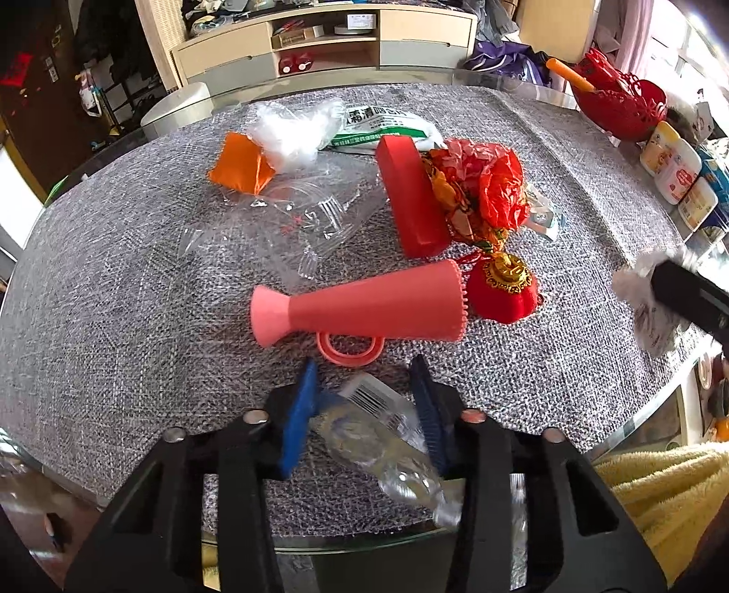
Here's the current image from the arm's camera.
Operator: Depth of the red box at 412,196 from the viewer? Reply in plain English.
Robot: It's 144 mm away.
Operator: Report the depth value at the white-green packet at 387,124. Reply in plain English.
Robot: Roughly 200 mm from the viewpoint.
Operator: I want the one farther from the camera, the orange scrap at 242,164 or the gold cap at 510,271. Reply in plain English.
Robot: My answer is the orange scrap.
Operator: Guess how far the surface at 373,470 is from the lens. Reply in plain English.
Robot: Maybe 100 mm.
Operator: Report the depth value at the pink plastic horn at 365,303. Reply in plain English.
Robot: The camera is 113 mm from the pink plastic horn at 365,303.
